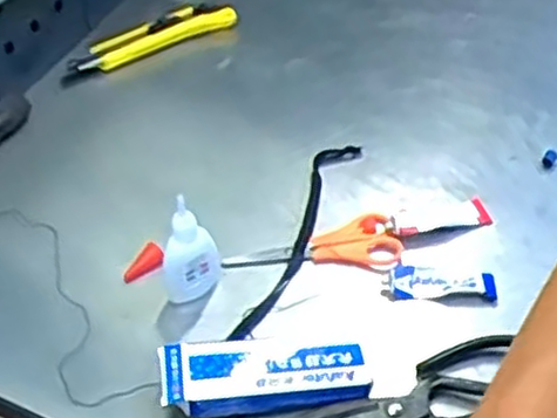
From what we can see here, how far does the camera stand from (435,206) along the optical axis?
0.645m

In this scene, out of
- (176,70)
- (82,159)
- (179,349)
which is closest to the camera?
(179,349)

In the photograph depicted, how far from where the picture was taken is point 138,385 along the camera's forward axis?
0.532 metres

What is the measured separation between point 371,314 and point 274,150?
0.648 feet

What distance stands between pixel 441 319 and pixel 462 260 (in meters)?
0.058

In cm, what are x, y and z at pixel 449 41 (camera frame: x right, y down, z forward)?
(16.8, -16.5, 83.4)

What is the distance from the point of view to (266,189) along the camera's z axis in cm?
66.9

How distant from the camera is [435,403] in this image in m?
0.518

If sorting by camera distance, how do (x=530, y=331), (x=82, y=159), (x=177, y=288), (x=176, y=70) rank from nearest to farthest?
(x=530, y=331) < (x=177, y=288) < (x=82, y=159) < (x=176, y=70)

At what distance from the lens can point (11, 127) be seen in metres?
0.695

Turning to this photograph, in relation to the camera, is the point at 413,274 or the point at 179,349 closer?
the point at 179,349

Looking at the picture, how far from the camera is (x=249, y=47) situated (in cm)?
82.1

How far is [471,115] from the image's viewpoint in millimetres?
734

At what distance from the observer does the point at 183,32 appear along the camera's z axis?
818 mm

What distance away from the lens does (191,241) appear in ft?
1.810

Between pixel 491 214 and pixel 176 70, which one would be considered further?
pixel 176 70

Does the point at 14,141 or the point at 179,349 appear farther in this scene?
the point at 14,141

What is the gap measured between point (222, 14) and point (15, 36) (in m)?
0.208

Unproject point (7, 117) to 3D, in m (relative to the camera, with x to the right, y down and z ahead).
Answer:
(-0.209, -0.070, 0.687)

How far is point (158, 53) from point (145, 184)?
13.2cm

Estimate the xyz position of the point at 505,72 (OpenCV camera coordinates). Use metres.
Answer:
(0.214, -0.129, 0.792)

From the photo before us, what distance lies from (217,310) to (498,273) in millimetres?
201

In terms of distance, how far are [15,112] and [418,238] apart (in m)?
0.333
